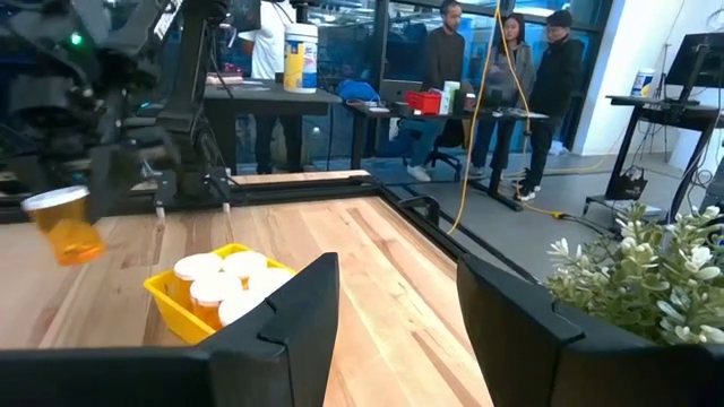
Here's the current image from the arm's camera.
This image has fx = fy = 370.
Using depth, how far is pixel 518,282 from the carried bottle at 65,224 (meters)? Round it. 0.4 m
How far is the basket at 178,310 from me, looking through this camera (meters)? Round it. 0.3 m
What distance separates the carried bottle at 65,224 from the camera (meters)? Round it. 0.3 m
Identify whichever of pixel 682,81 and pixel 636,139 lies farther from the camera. Pixel 636,139
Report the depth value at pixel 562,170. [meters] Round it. 4.1 m
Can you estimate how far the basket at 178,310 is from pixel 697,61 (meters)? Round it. 3.6 m
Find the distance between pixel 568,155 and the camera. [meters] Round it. 4.4 m
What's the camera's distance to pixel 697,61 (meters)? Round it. 2.7 m
